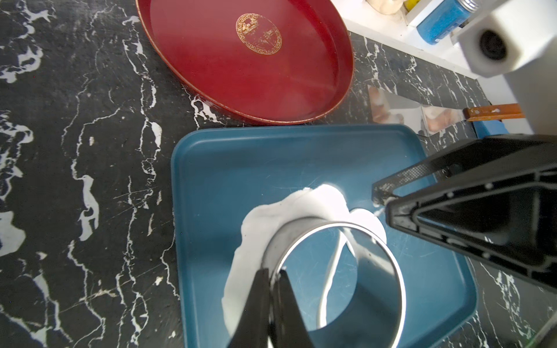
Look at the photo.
1. Report the depth value at the spot at pixel column 64, row 204. Give it in centimetres. Format: JSON
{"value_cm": 16.4}
2. How far does the spot at pixel column 138, row 233 lie from the point of view of this shot, in centimetres? Format: JSON
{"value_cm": 17.6}
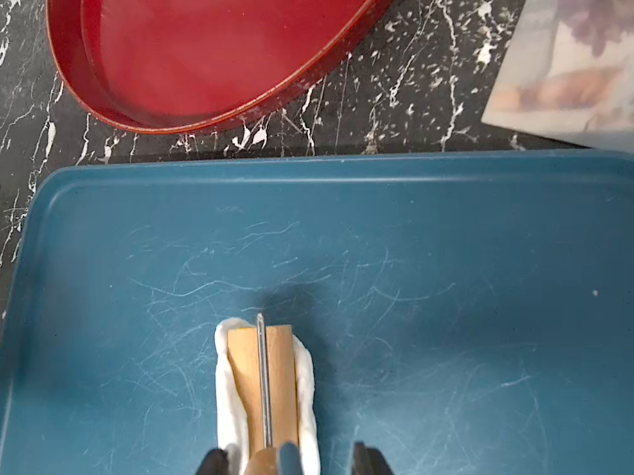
3. Report the depth value at the spot at pixel column 129, row 18. Give it in centimetres. Format: JSON
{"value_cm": 31.1}
4. How far does the spot at pixel column 530, row 7 lie from the point of view of this shot, in centimetres? Format: JSON
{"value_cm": 20.5}
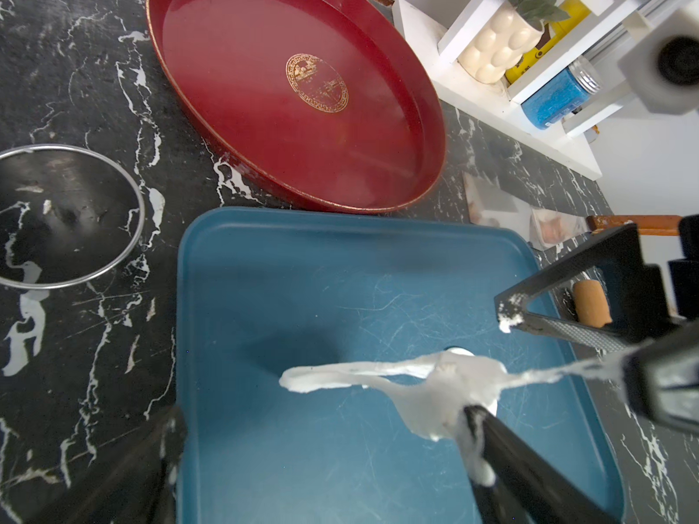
5. Report the depth value at the spot at pixel column 221, row 188. Give it in centimetres. Format: JSON
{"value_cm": 20.9}
6. How far does the spot at pixel column 628, row 474 lie from the point of view of this shot, in centimetres? Format: JSON
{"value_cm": 33.8}
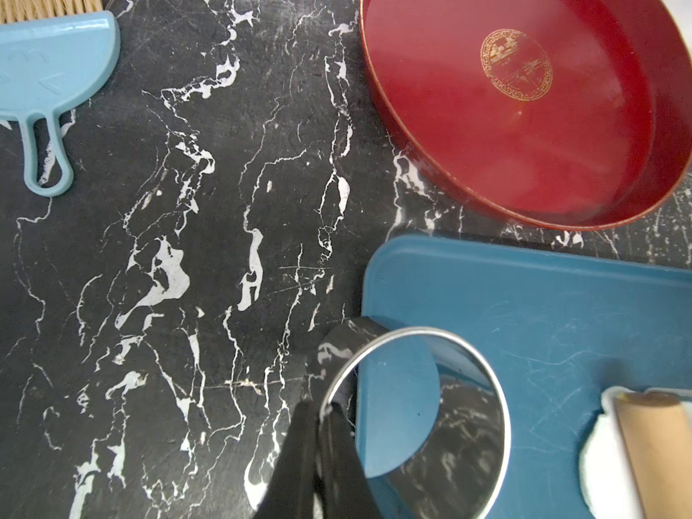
7. Report the depth value at the spot at pixel column 261, row 101. Give it in centimetres. Format: JSON
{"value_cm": 21.5}
8. How far does the spot at pixel column 151, row 161 lie from the point of view of this shot, in centimetres? Format: JSON
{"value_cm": 18.9}
